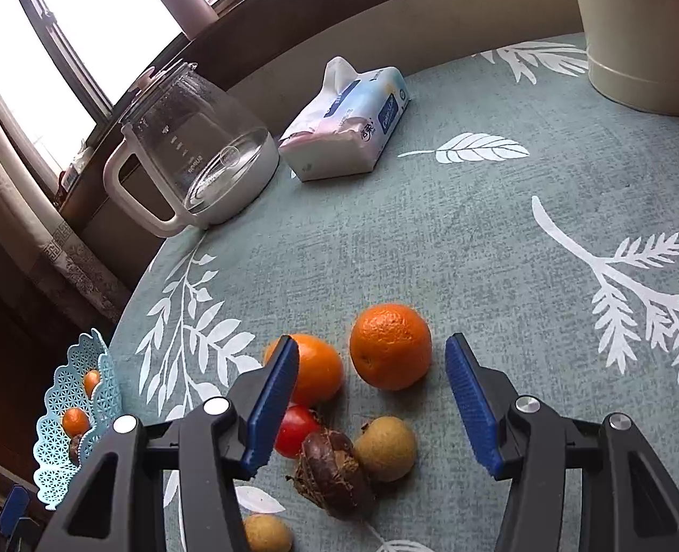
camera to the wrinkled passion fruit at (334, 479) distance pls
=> 105 mm
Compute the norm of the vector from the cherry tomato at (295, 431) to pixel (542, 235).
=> 157 mm
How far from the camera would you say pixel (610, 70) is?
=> 154 mm
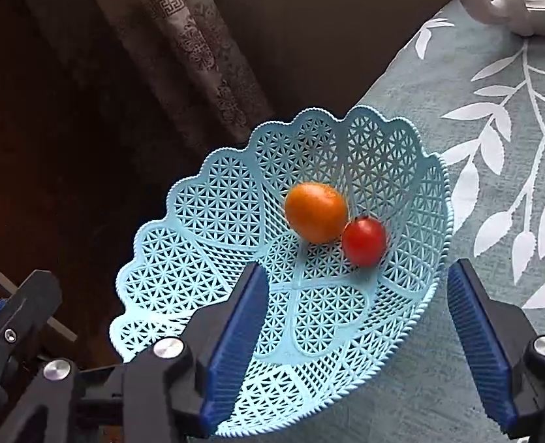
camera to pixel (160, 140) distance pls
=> 1348 mm
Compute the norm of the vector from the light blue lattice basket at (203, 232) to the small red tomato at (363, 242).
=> 130 mm
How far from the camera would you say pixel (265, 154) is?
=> 297 mm
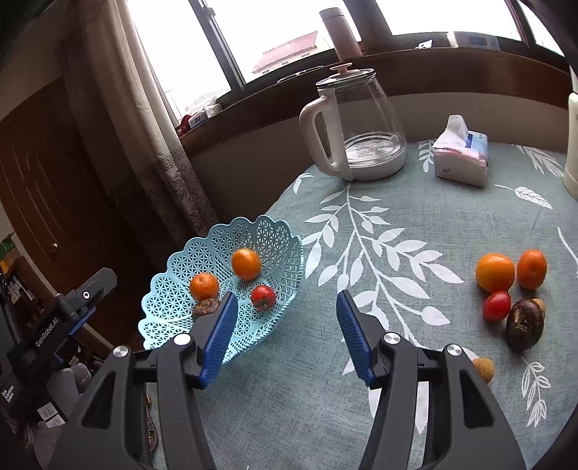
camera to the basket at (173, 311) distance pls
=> 255 mm
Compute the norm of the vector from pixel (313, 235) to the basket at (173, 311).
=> 216 mm
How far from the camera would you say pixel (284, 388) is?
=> 164 mm
